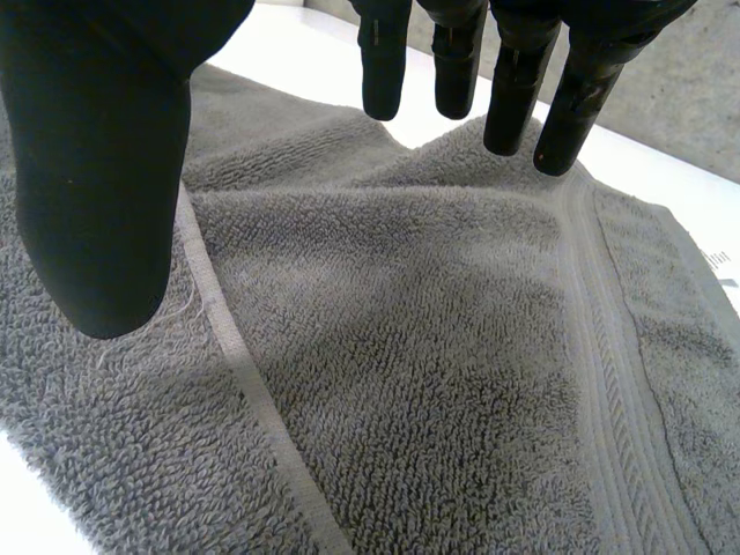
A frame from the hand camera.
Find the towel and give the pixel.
[438, 348]

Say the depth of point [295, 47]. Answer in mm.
621 mm.

